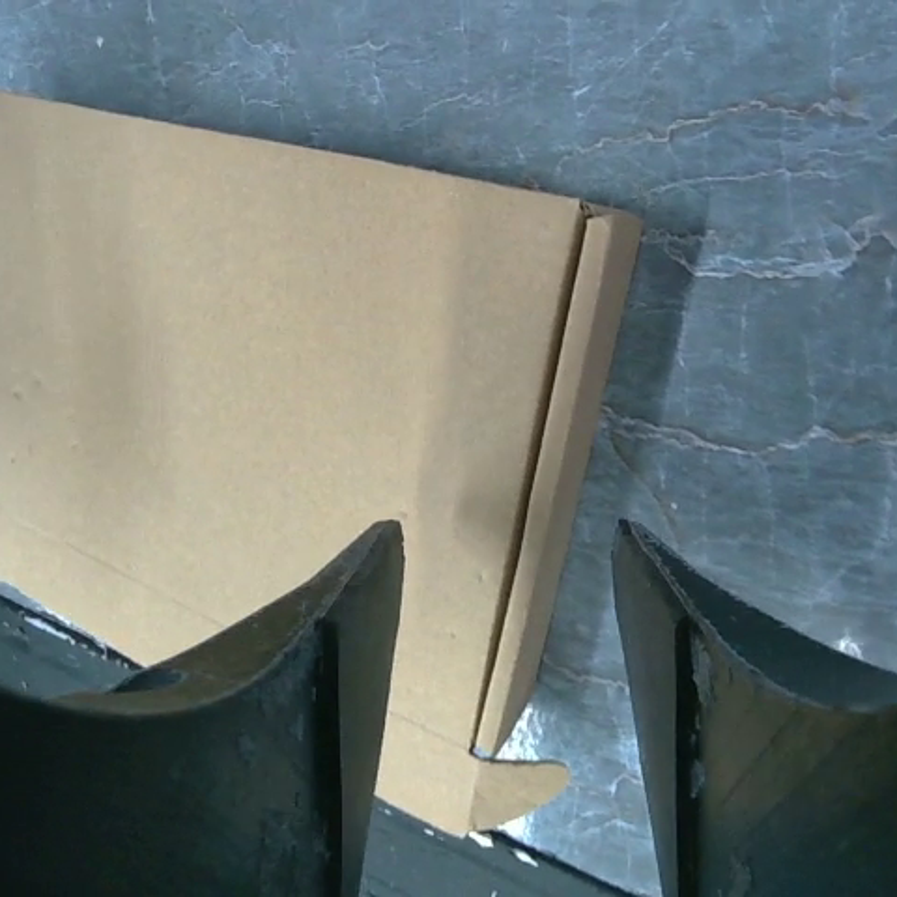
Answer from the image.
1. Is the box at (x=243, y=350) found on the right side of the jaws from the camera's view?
no
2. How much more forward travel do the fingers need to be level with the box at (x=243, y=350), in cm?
Roughly 5.5 centimetres ahead of the tips.
